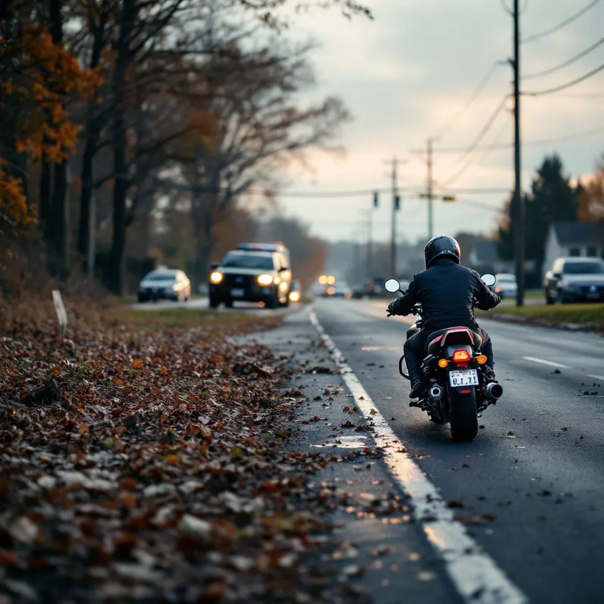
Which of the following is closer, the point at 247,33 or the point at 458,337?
the point at 458,337

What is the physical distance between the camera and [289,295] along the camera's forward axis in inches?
1674

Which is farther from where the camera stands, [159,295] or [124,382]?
[159,295]

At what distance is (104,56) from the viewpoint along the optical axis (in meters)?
25.9

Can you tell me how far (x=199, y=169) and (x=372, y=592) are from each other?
58335 mm

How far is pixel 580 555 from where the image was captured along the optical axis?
456 cm

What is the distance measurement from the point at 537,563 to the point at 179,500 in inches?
76.1

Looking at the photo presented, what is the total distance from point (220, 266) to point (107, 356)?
2212cm

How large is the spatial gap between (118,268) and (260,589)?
4049 cm

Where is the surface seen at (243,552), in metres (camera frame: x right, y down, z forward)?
(-0.26, 1.14, 4.39)

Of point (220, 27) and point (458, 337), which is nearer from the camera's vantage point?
point (458, 337)

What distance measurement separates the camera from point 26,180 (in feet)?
84.6

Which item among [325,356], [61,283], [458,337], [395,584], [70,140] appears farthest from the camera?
[61,283]

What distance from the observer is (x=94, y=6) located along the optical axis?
52.3 feet

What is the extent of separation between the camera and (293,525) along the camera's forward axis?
4883mm

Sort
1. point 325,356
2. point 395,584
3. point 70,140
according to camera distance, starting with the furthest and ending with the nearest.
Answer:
point 70,140, point 325,356, point 395,584

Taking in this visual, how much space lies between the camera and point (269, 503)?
5.39m

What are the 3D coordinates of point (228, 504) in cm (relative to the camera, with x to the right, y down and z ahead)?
(-39, 109, 520)

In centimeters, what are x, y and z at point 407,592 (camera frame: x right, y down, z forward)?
(44, 122, 406)

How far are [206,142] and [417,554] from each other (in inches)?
1374

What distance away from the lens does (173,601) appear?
12.3 feet

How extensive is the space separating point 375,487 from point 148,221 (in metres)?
67.1

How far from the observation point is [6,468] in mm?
5570
